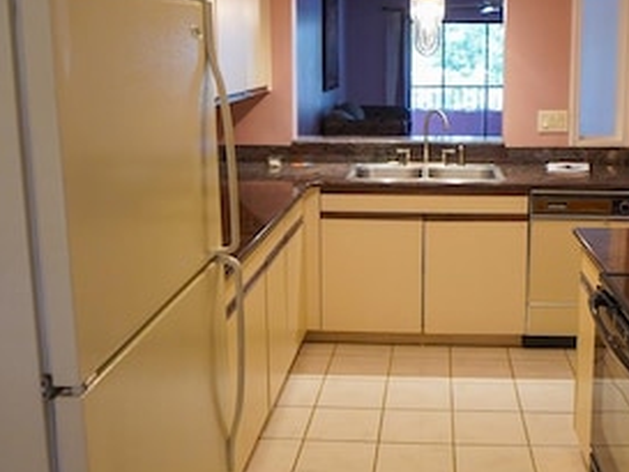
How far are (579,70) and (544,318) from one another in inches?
55.5

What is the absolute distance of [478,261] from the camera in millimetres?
3658

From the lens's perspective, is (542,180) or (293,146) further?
(293,146)

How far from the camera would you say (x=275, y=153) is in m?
4.30

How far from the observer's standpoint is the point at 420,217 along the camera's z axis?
366 cm

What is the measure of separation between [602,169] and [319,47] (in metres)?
2.96

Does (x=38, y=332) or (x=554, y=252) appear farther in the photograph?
(x=554, y=252)

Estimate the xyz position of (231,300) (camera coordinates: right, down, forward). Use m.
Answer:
(-0.25, 0.20, 2.42)

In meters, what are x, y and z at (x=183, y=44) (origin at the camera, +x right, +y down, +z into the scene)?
(-0.25, -0.37, 1.42)

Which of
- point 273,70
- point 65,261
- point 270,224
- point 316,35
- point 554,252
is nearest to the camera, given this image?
point 65,261

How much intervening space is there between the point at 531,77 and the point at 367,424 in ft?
7.03

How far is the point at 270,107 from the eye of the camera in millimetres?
4300

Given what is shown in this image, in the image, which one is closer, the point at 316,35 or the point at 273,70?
the point at 273,70

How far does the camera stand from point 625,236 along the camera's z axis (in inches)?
95.9

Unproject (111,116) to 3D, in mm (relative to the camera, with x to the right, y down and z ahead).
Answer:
(-302, -184, 1151)

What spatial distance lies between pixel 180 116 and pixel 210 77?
8.1 inches

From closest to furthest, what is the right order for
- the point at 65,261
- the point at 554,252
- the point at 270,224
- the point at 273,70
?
the point at 65,261
the point at 270,224
the point at 554,252
the point at 273,70

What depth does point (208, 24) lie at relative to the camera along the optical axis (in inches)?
59.9

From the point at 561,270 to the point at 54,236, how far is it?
2993mm

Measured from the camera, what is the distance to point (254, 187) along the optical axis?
3.56m

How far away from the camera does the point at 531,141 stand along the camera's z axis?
13.5 feet

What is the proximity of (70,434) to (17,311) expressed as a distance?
0.63ft

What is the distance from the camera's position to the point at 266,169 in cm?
418
